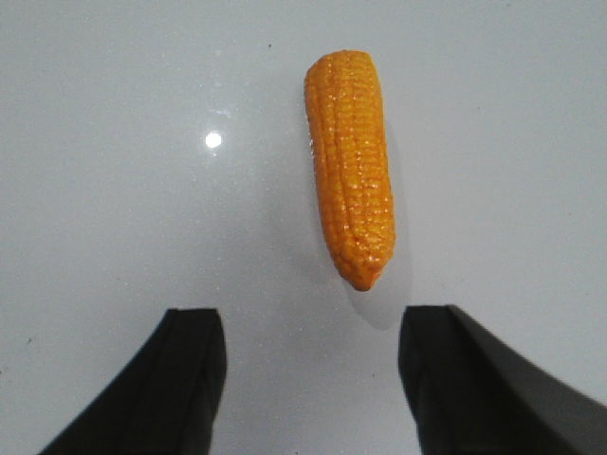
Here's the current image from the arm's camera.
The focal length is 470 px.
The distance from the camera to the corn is 0.248 m.
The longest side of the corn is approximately 0.132 m.
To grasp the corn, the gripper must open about 0.037 m.
